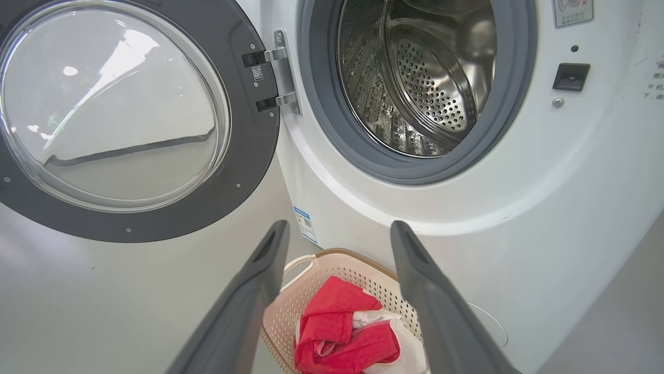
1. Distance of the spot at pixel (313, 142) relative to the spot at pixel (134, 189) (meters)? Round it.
approx. 0.33 m
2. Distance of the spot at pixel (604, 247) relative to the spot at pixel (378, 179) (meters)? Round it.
approx. 0.29 m
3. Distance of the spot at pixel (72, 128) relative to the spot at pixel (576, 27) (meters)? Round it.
approx. 0.61 m
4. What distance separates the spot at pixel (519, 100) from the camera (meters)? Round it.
approx. 0.25 m
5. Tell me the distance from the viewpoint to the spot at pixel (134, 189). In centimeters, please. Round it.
approx. 44 cm
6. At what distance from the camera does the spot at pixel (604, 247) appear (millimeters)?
approx. 239 mm
